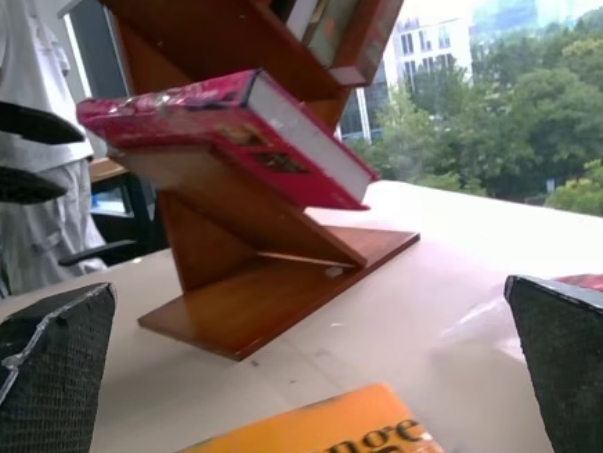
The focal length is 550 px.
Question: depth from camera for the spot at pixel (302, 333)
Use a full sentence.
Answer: The camera's distance to the spot at pixel (302, 333) comes out to 42.9 cm.

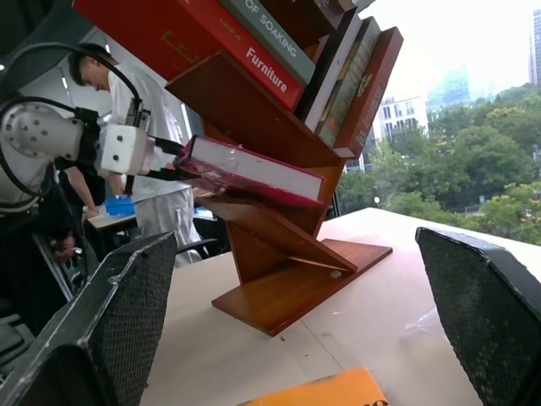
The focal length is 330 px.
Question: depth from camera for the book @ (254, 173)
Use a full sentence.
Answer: The camera's distance to the book @ (254, 173) comes out to 34.0 cm.

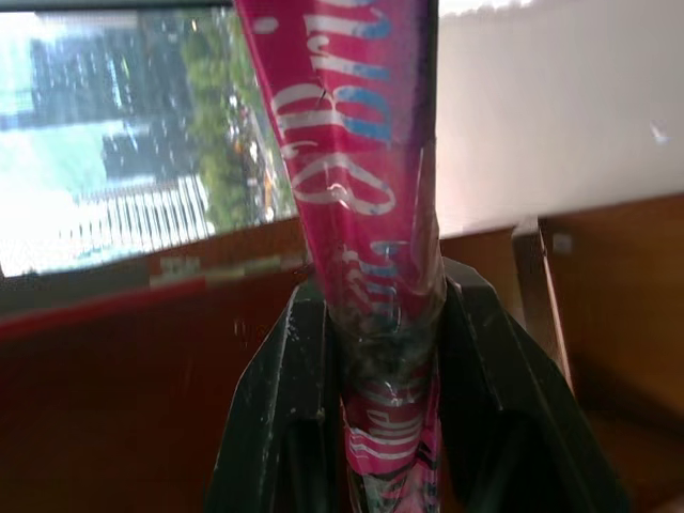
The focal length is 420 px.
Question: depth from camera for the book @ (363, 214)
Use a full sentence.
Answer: The camera's distance to the book @ (363, 214) comes out to 5.9 cm.

